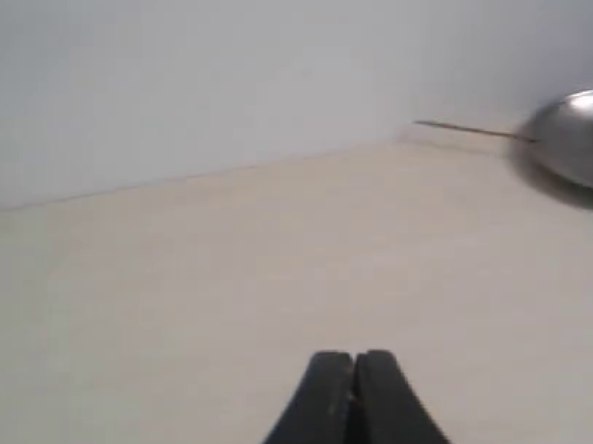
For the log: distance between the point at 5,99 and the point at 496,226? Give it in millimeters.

398

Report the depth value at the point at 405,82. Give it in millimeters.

630

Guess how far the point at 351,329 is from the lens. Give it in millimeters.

457

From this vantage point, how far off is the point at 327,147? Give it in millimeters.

660

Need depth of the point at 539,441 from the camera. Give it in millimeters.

370

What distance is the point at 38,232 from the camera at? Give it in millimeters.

594

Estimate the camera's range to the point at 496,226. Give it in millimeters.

528

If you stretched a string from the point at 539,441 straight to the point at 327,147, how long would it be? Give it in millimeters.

357

